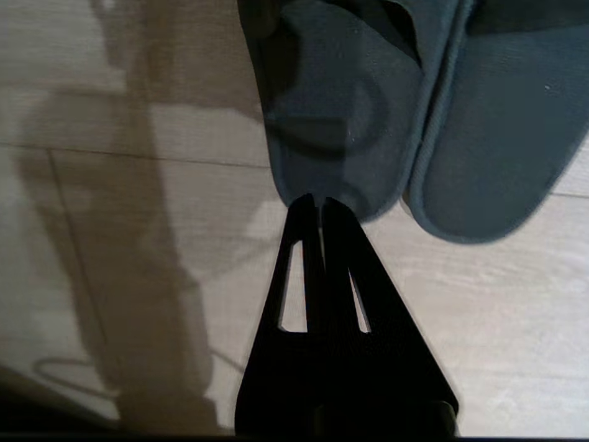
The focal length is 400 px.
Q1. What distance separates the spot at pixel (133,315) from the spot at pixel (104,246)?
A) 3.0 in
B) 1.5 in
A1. A) 3.0 in

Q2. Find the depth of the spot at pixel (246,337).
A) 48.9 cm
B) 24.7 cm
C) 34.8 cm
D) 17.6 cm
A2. C) 34.8 cm

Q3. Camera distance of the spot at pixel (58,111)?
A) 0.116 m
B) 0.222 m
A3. B) 0.222 m

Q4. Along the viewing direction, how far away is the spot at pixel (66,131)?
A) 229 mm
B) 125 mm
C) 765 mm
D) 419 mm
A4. A) 229 mm

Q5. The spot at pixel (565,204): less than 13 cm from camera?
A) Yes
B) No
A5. B) No

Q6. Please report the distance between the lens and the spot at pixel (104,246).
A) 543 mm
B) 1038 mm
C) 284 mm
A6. C) 284 mm

